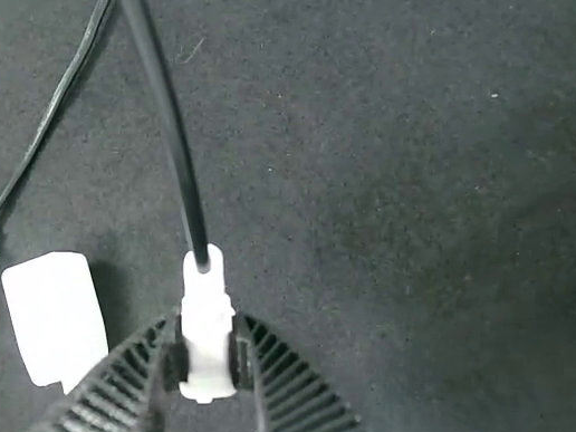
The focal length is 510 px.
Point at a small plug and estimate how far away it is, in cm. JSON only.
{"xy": [204, 318], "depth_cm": 12.4}
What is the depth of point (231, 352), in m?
0.127
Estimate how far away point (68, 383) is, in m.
0.195
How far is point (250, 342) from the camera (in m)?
0.119
